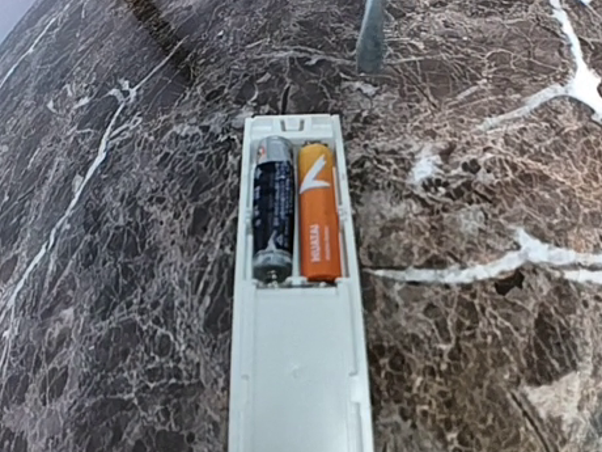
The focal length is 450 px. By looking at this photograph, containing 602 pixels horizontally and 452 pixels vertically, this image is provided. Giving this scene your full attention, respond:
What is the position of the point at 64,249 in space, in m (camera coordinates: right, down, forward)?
(-0.108, 0.010, 0.186)

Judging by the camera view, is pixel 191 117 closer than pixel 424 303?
No

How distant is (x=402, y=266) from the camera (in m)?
0.125

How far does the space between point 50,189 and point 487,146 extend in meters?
0.212

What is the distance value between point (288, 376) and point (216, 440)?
4.9cm

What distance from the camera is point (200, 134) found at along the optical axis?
187 mm

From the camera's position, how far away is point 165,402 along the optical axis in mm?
130

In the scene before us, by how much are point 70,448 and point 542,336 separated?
158mm

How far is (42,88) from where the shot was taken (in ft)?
0.981

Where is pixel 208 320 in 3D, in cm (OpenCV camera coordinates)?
(-3.0, 3.0, 14.0)

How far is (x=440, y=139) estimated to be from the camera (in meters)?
0.141

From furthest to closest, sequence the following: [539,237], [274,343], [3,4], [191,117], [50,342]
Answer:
1. [3,4]
2. [191,117]
3. [50,342]
4. [539,237]
5. [274,343]

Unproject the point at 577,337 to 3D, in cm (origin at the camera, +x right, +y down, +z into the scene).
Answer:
(7.0, 2.7, 9.7)

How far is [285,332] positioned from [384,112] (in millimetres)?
95

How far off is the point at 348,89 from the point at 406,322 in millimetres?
94

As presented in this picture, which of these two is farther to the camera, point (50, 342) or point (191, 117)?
point (191, 117)

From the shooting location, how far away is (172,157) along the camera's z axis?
18.7 centimetres

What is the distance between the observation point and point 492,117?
0.453 feet

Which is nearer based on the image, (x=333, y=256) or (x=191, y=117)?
(x=333, y=256)

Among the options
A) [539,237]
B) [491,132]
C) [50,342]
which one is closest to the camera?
[539,237]

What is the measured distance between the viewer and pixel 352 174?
14.7cm

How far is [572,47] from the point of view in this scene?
5.49 inches

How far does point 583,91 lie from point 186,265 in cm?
15.2
